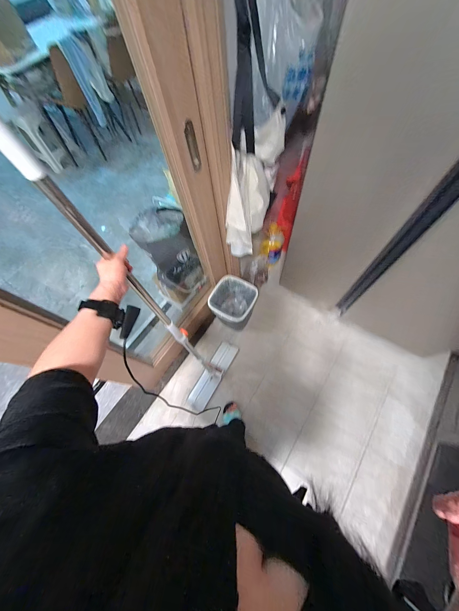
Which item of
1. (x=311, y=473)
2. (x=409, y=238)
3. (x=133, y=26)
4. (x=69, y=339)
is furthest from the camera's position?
(x=311, y=473)

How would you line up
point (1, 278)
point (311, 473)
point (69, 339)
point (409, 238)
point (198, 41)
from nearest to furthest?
1. point (69, 339)
2. point (198, 41)
3. point (409, 238)
4. point (311, 473)
5. point (1, 278)

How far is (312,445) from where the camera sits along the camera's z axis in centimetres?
111.7

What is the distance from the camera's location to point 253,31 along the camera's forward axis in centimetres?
52.8

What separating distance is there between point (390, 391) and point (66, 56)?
322.1cm

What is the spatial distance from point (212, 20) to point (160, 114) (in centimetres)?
21.7

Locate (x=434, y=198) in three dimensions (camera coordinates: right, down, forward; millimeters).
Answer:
(625, -326, 663)

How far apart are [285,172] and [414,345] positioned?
48.32 inches

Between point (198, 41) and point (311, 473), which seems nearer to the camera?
point (198, 41)

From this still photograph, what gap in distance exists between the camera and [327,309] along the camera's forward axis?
136.8 centimetres

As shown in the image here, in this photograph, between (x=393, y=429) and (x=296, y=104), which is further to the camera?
(x=393, y=429)

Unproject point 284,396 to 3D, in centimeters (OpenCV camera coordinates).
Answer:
(31.6, 51.8, 123.5)

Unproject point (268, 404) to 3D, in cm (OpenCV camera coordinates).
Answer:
(21.7, 55.4, 121.5)

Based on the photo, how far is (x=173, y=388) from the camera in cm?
126.4

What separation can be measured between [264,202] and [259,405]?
103.1 centimetres

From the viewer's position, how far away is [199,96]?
587mm

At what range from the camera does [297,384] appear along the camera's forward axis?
125.8 centimetres

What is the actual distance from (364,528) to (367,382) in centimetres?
63.6

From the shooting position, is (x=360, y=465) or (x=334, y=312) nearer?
(x=360, y=465)

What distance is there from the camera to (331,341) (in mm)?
1328

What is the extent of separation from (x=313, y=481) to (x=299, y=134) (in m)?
1.79

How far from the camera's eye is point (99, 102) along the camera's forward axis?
1917mm

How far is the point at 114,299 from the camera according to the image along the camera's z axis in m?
0.43
